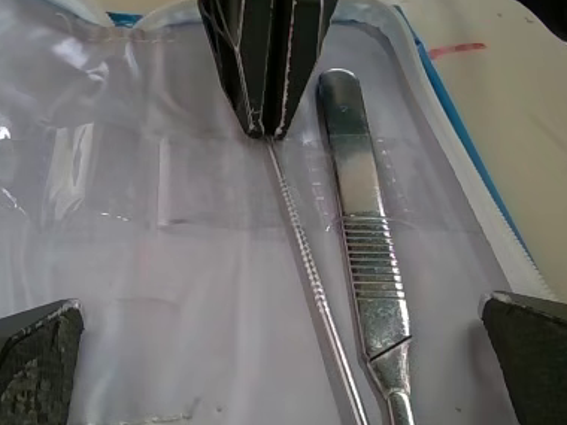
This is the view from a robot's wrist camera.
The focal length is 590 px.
(1) The point at (105, 221) is how far from the camera?
Solution: 123 millimetres
(2) How far into the scene is the point at (248, 149), counting from the camera?
Solution: 144 millimetres
(3) Estimate the camera's range to the point at (546, 306).
Solution: 87 millimetres
(4) How far away does the point at (542, 340) sit from the point where this was shot?
Solution: 83 millimetres
(5) Give me the difference in range between the point at (158, 279) and the point at (20, 364), the first being farther.
Solution: 44 millimetres
(6) Camera-to-point at (420, 87) range?
Solution: 171 millimetres
